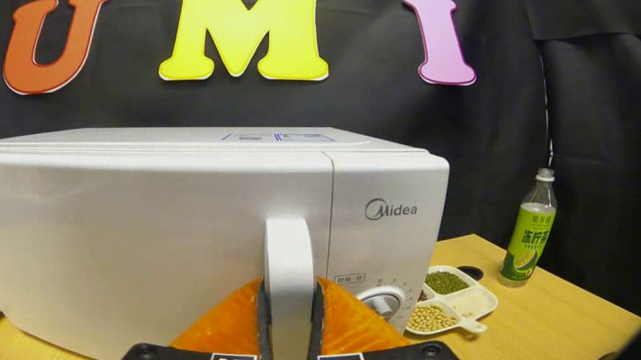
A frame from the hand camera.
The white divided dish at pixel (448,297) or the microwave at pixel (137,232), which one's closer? The microwave
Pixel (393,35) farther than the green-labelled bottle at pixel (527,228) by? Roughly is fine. 243 mm
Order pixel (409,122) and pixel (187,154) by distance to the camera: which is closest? Pixel (187,154)
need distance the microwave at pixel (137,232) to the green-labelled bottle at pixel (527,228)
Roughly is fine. 428 mm
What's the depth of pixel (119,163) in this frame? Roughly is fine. 109 mm
